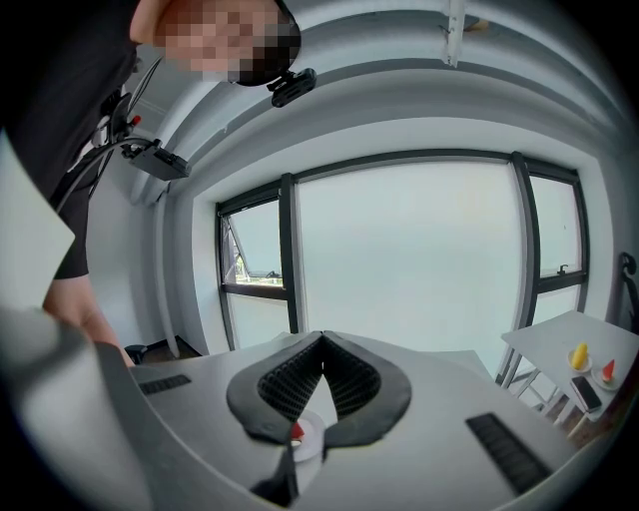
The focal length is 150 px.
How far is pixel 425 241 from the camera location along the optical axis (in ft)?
2.55

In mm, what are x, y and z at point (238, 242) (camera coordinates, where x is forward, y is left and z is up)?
(1472, 894, 160)

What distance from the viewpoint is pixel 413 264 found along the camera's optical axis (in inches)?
31.87

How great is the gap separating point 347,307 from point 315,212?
0.69 meters

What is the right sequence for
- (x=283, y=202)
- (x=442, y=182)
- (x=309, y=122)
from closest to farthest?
(x=309, y=122), (x=442, y=182), (x=283, y=202)

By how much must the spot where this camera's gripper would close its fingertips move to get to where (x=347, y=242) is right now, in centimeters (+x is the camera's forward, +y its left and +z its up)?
(84.2, -16.7, 14.9)

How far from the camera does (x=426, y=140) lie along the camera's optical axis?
1.937 feet

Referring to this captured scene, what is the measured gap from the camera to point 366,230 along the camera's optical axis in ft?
2.96

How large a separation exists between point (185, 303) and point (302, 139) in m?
1.88

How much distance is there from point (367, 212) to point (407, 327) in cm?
77.2

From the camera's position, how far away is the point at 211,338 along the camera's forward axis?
118.6cm

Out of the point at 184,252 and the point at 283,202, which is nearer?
the point at 283,202

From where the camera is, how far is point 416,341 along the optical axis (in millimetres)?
810

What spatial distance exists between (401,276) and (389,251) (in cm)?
17.2

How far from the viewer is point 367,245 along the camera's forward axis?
904mm

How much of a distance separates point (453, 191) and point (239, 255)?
1.92 meters

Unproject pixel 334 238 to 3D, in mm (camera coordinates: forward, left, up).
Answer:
(977, -80, 125)

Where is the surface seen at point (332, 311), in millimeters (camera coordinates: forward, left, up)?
(1014, -71, -380)

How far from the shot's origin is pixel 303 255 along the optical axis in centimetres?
106.8

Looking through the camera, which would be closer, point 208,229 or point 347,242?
point 347,242

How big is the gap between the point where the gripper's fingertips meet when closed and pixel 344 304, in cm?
92.5

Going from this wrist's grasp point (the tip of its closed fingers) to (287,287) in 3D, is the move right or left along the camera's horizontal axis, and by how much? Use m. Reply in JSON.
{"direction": "left", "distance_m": 0.244}

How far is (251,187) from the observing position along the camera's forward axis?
1.10m

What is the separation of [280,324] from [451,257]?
1.32 metres

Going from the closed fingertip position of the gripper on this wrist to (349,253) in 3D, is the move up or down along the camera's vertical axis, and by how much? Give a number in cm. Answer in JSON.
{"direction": "up", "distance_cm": 7.9}

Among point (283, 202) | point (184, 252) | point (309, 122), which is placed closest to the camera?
point (309, 122)

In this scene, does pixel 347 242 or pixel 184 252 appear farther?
pixel 184 252
